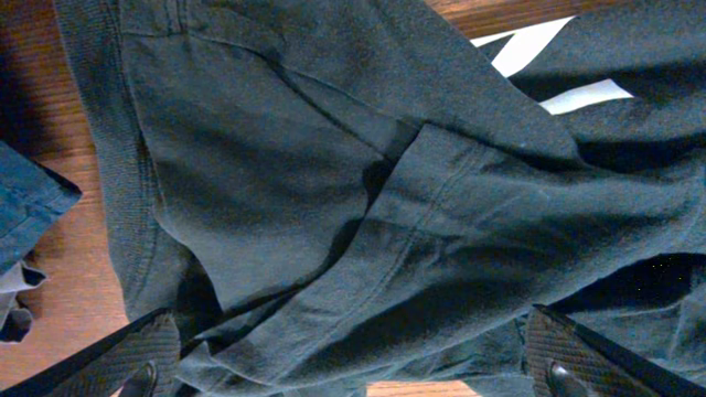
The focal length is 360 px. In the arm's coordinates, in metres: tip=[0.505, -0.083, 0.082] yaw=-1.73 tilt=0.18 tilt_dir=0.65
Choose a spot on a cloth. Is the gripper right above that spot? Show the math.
Cloth: pixel (359, 202)
Spot straight below the gripper: (367, 246)
Offset right in the image ≈ -0.004 m
Offset up in the image ≈ 0.014 m
Image right, in the arm's axes = (cos(yaw), sin(yaw)) = (cos(-1.73), sin(-1.73)) = (-0.159, -0.987)
Image up, in the arm's axes = (-sin(yaw), cos(yaw)) = (0.987, -0.159)
Move = offset right * image right + offset up * image up = -0.004 * (-0.159, -0.987) + 0.014 * (0.987, -0.159) = (0.014, 0.002) m
Goal = tip + move = (0.505, -0.083) + (0.014, 0.002) = (0.519, -0.081) m
Distance to move = sqrt(0.014^2 + 0.002^2) = 0.014 m
Lined up (within 0.02 m)? 0.014 < 0.02, so yes
